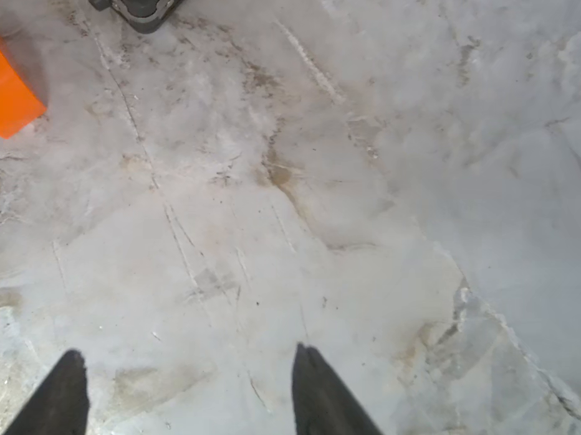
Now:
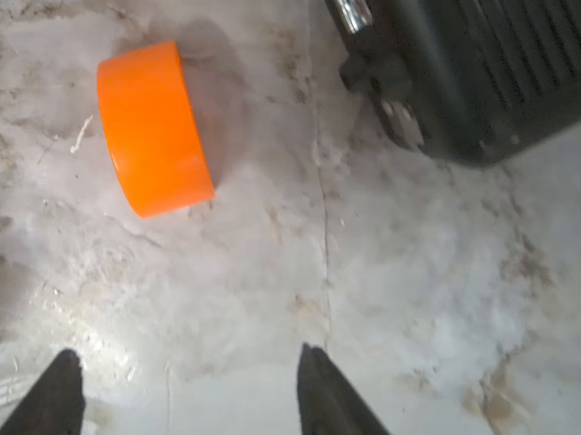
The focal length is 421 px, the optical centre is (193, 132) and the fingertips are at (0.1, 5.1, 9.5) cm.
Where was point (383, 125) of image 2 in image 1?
[131, 26]
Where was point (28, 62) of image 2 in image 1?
out of view
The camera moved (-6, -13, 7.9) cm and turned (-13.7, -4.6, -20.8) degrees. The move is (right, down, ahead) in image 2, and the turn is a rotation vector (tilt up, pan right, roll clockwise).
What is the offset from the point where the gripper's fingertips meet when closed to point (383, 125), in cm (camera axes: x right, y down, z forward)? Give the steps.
Match in image 1: (131, 26)
Lens distortion: small
Without the rotation = (131, 26) rotated by (13.7, 4.6, 20.8) degrees = (225, -98)
Disparity in y = -98 − 125 = -223 px
Pixels from centre = -98 − 132 = -230 px
Depth = (focal length × move down − pixels from centre × move ahead) / disparity = (421 × (-13) − (-230) × 7.9) / (-223) = (-5473 − (-1817)) / (-223) = -3656 / (-223) = 16.4 cm
Right of the camera = (x − centre x) × depth / focal length = (383 − 193) × 16.4 / 421 = 7.4 cm
Down from the camera = (y − centre y) × depth / focal length = (125 − 132) × 16.4 / 421 = -0.3 cm
From the fingertips = (right, down, depth) − fingertips = (7.4, -0.3, 16.4) − (0.1, 5.1, 9.5) = (7.3, -5.4, 6.9) cm
If I closed now, would that point be between the fingertips? no
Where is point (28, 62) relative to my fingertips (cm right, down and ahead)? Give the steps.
Match in image 1: out of view, so can't triangulate
Depth by eye ≈ 18.3 cm
Right of the camera ≈ -7.2 cm
Down from the camera ≈ -2.8 cm
From the fingertips = (right, down, depth) − fingertips = (-7.2, -2.8, 18.3) − (0.1, 5.1, 9.5) = (-7.3, -7.9, 8.8) cm
If I closed now, would that point be between the fingertips? no
